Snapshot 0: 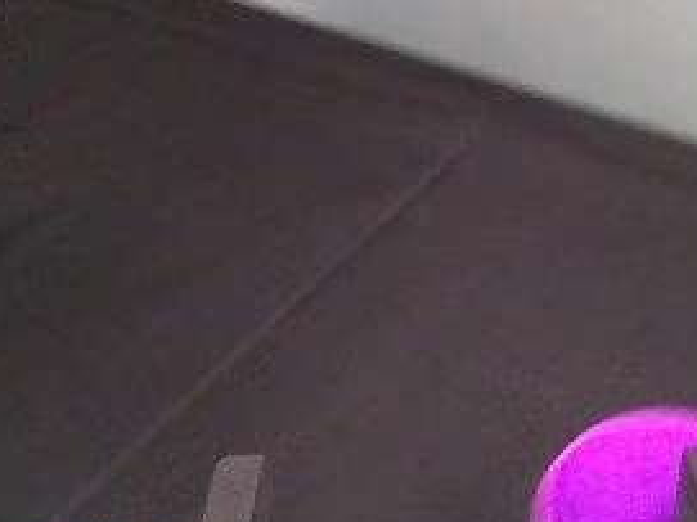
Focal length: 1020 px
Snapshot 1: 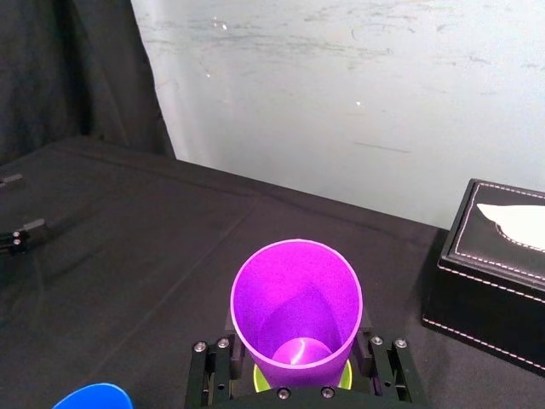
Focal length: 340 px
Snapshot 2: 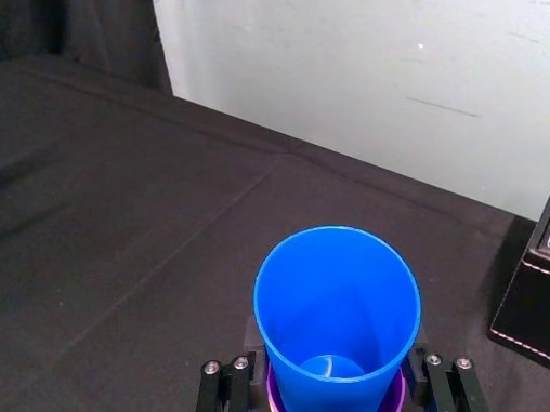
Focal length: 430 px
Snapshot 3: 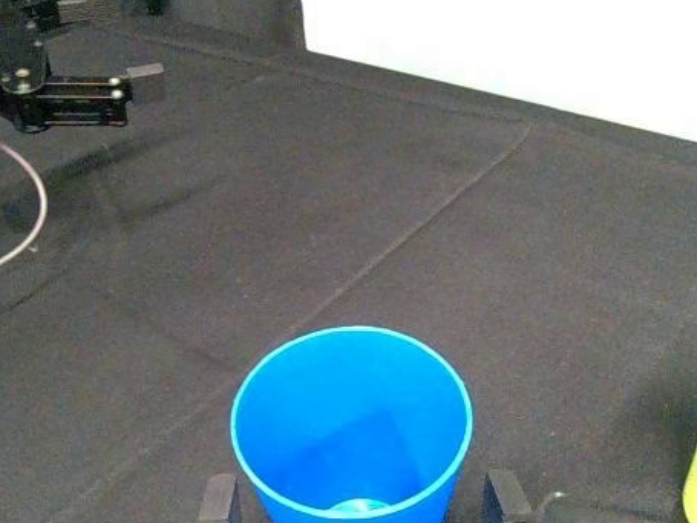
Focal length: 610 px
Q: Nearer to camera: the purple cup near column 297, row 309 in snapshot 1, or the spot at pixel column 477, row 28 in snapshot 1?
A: purple cup near column 297, row 309 in snapshot 1
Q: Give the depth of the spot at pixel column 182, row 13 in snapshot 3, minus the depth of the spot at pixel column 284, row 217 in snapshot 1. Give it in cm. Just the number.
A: 38.4
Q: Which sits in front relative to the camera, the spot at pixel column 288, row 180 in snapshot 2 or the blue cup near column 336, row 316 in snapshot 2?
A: blue cup near column 336, row 316 in snapshot 2
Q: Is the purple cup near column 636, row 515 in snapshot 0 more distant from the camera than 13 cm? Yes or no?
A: yes
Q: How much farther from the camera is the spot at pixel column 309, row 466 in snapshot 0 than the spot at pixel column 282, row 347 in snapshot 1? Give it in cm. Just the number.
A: 17.3
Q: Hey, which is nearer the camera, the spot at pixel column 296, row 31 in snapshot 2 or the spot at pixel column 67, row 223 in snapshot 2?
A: spot at pixel column 67, row 223 in snapshot 2
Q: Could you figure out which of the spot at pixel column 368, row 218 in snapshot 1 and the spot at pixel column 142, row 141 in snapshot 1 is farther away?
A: spot at pixel column 142, row 141 in snapshot 1
